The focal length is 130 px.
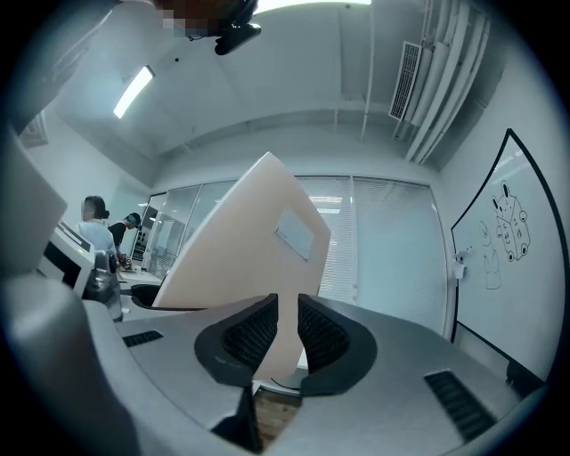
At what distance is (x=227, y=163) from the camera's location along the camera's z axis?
6.521 feet

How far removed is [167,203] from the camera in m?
2.068

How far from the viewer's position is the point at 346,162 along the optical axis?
151.8 centimetres

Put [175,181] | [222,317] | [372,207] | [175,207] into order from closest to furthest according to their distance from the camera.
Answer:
[222,317] < [372,207] < [175,207] < [175,181]

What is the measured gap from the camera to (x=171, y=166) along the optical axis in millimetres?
2593

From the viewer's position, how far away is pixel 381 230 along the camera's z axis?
1169 mm

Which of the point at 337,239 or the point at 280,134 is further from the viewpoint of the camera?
the point at 280,134

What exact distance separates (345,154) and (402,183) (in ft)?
2.672

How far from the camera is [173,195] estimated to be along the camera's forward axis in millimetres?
2102

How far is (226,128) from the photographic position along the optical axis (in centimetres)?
211.2

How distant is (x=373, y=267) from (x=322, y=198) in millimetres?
878

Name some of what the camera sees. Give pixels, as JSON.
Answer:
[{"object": "binder", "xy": [241, 258]}]

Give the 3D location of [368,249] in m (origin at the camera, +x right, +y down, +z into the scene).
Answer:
(0.779, 0.215, 1.136)

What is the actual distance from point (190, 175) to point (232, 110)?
4.602 feet

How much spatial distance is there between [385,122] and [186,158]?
13.123 ft

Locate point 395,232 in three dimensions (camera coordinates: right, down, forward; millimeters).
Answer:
(1112, 51, 1126)

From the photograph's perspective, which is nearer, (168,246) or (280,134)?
(168,246)

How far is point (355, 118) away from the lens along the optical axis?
1651 millimetres
